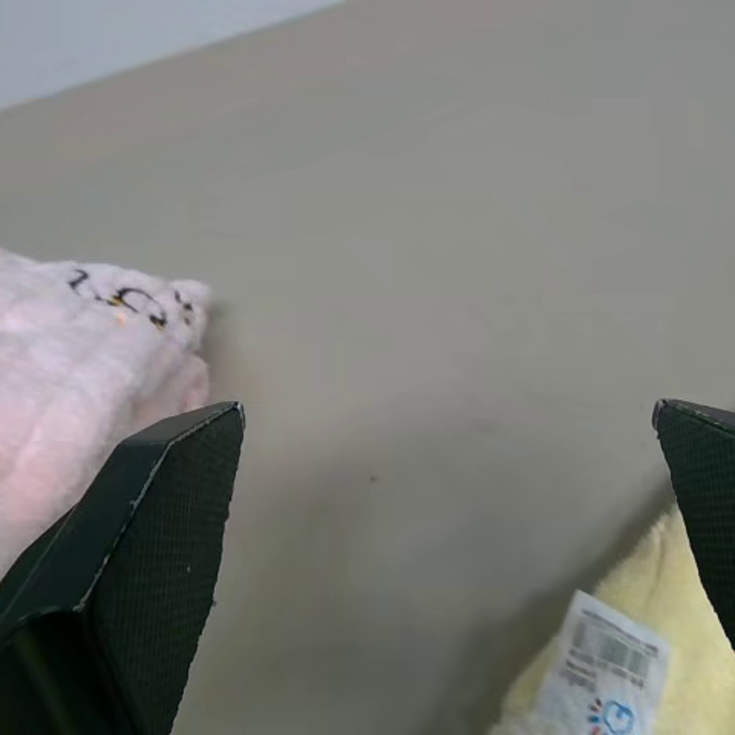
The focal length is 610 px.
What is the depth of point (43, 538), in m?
0.065
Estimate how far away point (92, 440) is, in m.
0.140
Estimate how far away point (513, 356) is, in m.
0.231
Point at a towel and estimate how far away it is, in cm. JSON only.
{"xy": [39, 363], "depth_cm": 13.8}
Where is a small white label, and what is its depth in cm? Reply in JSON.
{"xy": [604, 682], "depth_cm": 13.5}
